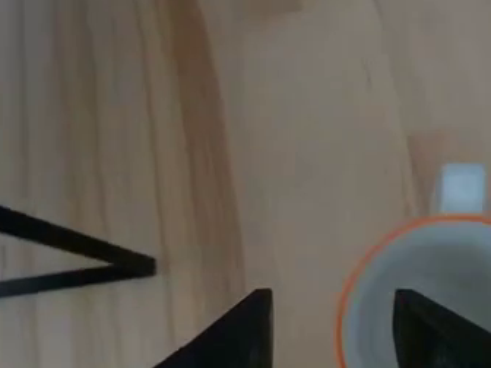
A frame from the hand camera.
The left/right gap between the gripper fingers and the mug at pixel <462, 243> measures 5 cm to the right.
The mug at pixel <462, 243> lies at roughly 17 cm from the camera.
